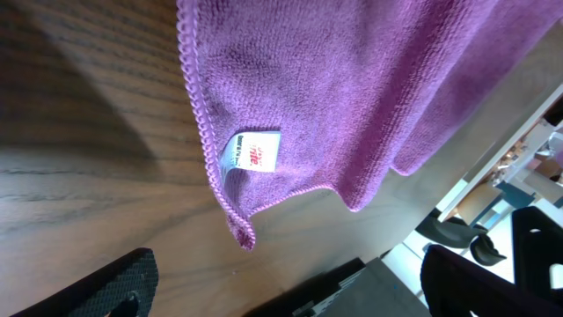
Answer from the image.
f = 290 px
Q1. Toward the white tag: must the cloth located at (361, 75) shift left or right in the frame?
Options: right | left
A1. left

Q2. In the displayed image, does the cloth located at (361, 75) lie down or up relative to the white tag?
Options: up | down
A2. up

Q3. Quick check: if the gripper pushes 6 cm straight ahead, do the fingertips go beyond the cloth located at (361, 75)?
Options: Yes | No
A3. No

